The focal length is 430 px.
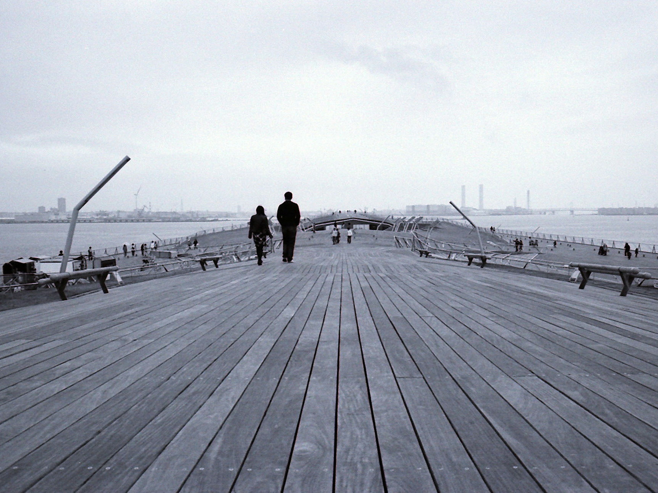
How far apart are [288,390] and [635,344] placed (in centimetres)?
322

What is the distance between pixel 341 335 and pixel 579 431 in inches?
89.6

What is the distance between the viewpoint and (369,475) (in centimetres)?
181

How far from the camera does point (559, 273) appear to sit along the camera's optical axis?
10.3 metres

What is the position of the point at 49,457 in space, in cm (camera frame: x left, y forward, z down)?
(129, 202, 97)

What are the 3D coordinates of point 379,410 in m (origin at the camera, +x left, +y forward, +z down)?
(-0.29, 2.45, 0.94)

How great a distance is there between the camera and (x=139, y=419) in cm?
239

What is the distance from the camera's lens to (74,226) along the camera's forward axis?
7.01 metres

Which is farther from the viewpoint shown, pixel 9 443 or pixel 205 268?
pixel 205 268

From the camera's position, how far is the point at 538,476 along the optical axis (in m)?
1.79

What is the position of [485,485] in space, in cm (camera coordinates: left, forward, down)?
(-64, 173, 97)

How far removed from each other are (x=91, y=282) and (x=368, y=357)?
841cm

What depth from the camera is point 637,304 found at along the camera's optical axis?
6090 mm

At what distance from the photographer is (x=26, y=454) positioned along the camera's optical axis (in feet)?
6.71

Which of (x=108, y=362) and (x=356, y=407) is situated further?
(x=108, y=362)

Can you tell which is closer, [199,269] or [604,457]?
[604,457]

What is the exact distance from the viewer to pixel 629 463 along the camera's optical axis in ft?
6.17

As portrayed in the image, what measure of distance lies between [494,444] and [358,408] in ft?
2.49

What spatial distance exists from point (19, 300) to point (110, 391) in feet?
18.1

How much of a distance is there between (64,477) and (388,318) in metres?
3.59

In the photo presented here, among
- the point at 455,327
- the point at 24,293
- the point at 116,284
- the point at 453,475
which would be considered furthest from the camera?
the point at 116,284

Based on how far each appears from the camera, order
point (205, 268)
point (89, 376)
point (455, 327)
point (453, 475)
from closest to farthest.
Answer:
point (453, 475)
point (89, 376)
point (455, 327)
point (205, 268)

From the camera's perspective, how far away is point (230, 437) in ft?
7.11
